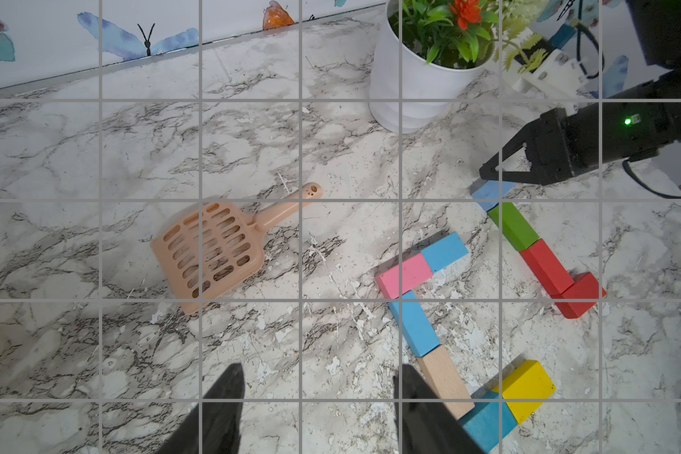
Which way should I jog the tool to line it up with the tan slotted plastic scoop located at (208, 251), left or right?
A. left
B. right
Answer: A. left
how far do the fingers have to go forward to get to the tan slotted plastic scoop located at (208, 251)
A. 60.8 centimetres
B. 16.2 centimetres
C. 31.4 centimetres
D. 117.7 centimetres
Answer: B. 16.2 centimetres
